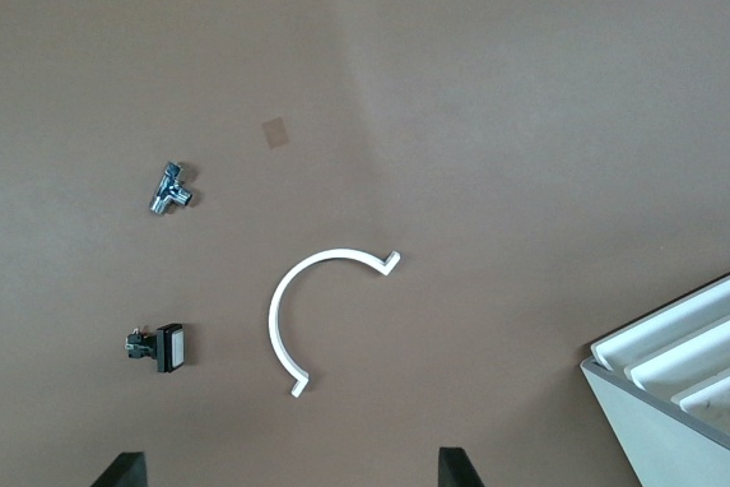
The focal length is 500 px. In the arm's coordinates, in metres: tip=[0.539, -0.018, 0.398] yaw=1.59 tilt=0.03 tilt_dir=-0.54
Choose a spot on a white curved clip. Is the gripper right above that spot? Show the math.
White curved clip: pixel (386, 267)
Going straight down, the gripper lands at: (324, 286)
Gap right in the picture ≈ 0.070 m
Gap up in the picture ≈ 0.022 m
Picture right, in the arm's axes = (cos(yaw), sin(yaw)) = (cos(1.59), sin(1.59)) = (-0.019, 1.000)
Picture up, in the arm's axes = (-sin(yaw), cos(yaw)) = (-1.000, -0.019)
Move = gap right × picture right + gap up × picture up = 0.070 × (-0.019, 1.000) + 0.022 × (-1.000, -0.019) = (-0.023, 0.070) m
Target = tip + move = (0.539, -0.018) + (-0.023, 0.070) = (0.516, 0.052) m
Length of the move = √((-0.023)² + 0.070²) = 0.074 m
Lined up (within 0.02 m)? 0.074 ≥ 0.02, so no
